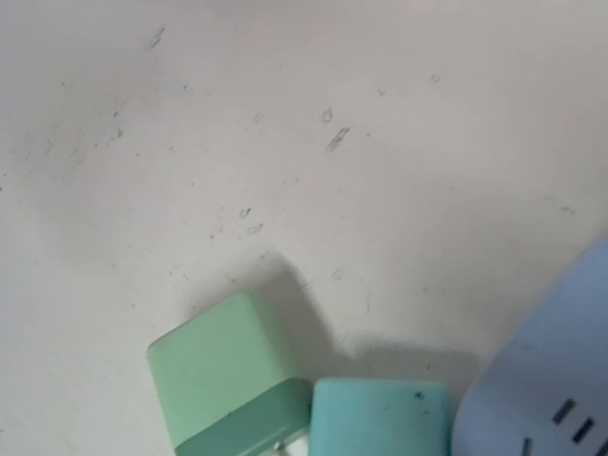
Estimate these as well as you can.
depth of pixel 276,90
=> The camera is 221 mm from pixel 276,90.
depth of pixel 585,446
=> The camera is 133 mm from pixel 585,446.
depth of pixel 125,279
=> The camera is 215 mm from pixel 125,279.
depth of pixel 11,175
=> The camera is 243 mm from pixel 11,175.
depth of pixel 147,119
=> The camera is 233 mm from pixel 147,119.
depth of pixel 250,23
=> The camera is 233 mm from pixel 250,23.
